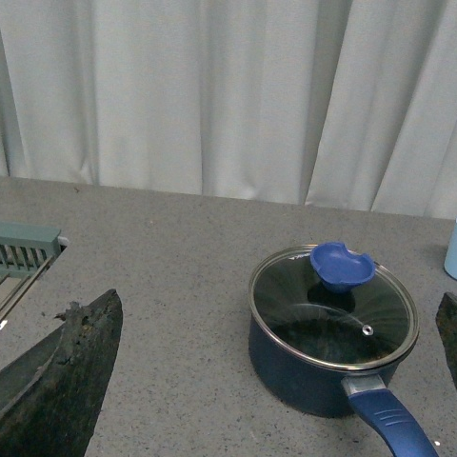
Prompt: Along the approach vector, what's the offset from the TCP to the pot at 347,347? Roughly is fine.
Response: roughly 16 centimetres

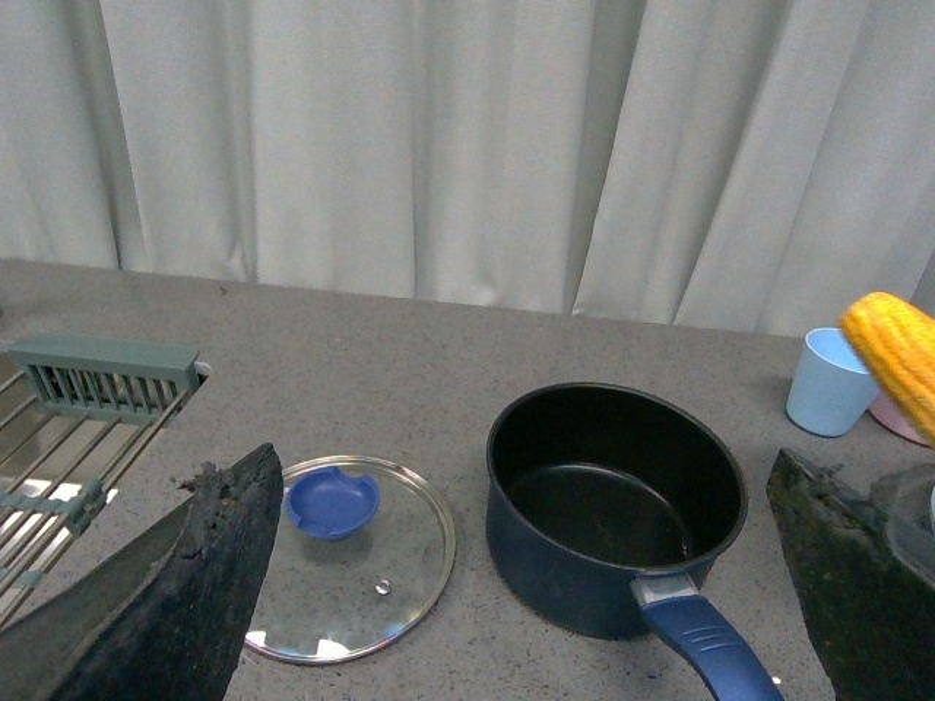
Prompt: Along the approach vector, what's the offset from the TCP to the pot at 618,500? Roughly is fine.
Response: roughly 26 centimetres

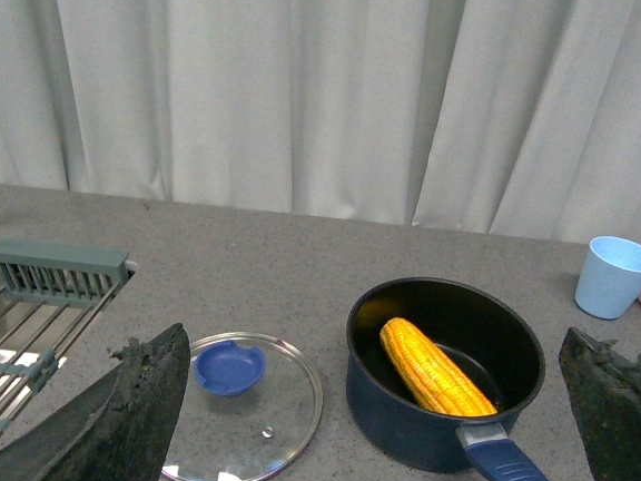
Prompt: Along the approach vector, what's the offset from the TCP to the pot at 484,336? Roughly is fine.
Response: roughly 27 centimetres

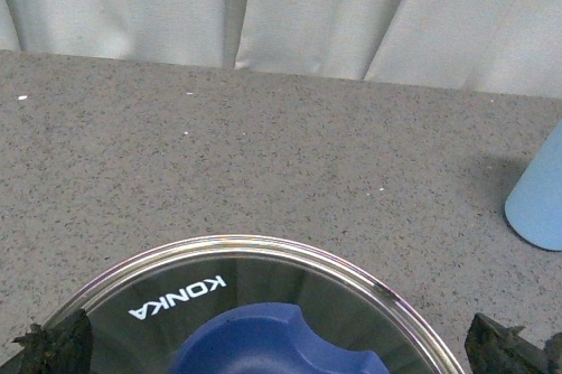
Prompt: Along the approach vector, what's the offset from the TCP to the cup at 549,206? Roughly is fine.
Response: roughly 19 centimetres

